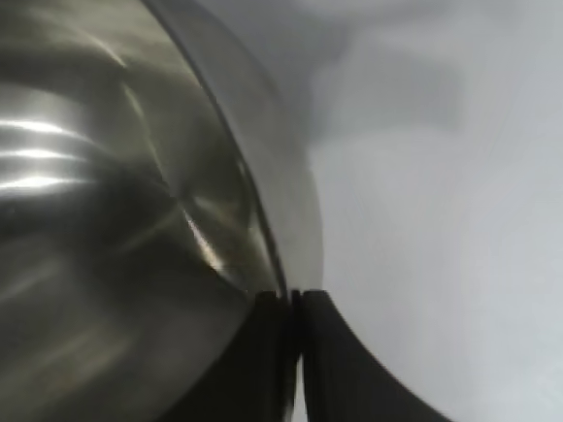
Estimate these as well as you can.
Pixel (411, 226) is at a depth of 23 centimeters.
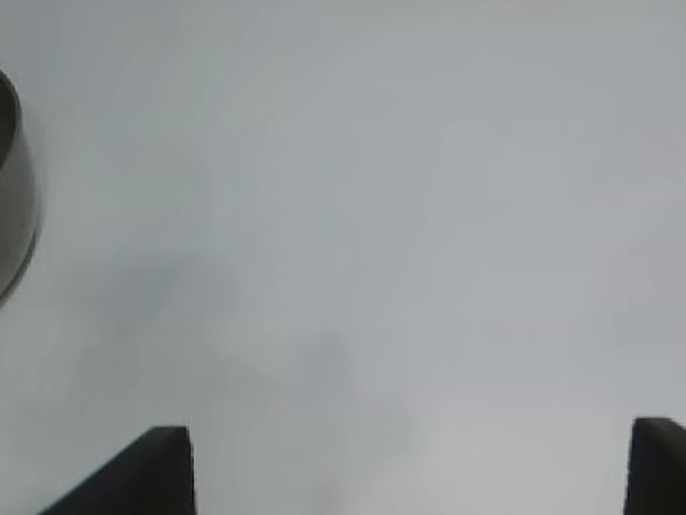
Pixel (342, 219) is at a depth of 45 centimeters.
